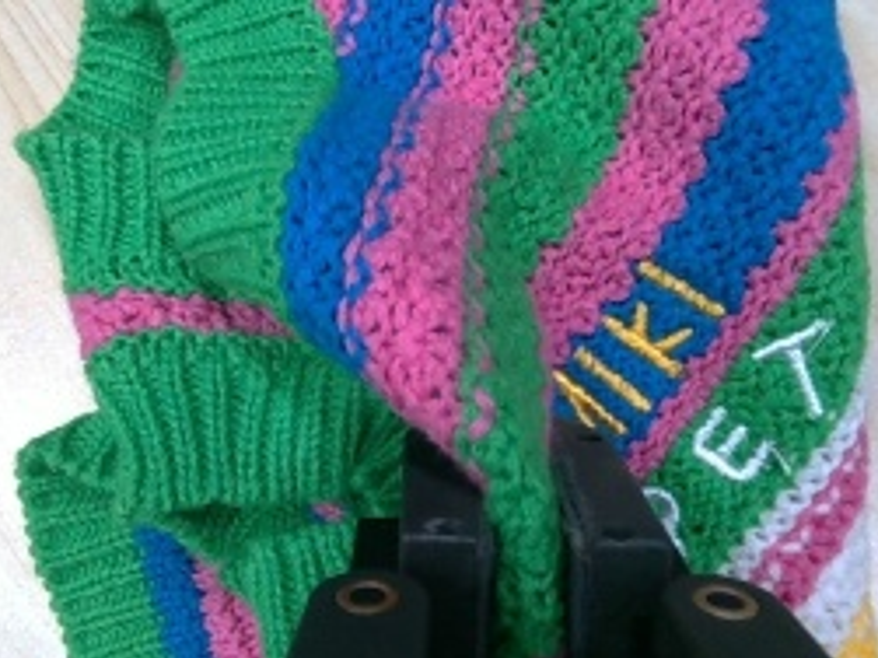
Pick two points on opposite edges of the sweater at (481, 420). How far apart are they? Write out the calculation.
Physical size ~ 10.2 cm
Endpoints: (68, 420), (862, 420)
Size in the image = 862 - 68 = 794 px
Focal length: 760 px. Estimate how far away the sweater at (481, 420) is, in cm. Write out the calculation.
Depth = focal length * physical size / size in the image = 760 * 10.2 / 794 = 9.8 cm
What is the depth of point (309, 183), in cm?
8.8
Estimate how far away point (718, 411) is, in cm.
9.5
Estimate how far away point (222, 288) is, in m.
0.10
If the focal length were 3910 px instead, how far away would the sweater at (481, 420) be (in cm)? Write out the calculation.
Depth = focal length * physical size / size in the image = 3910 * 10.2 / 794 = 50.2 cm
